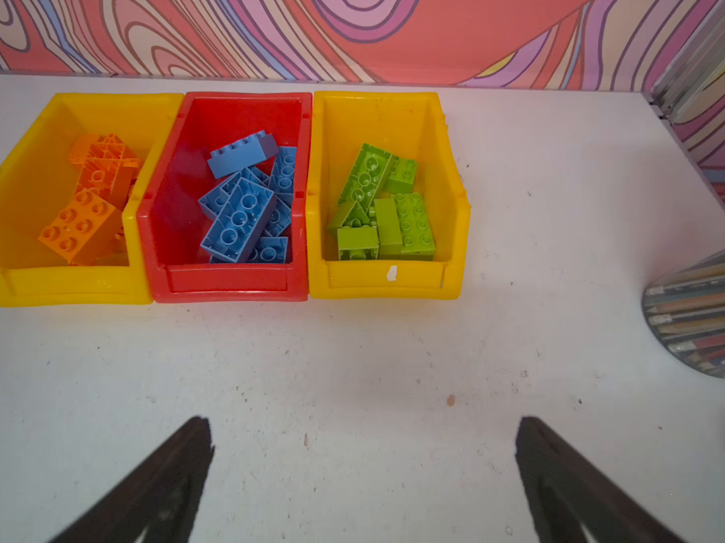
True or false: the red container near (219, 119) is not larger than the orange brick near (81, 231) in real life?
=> false
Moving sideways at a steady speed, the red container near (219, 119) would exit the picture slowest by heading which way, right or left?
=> right
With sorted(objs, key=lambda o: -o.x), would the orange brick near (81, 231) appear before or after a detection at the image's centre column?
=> after
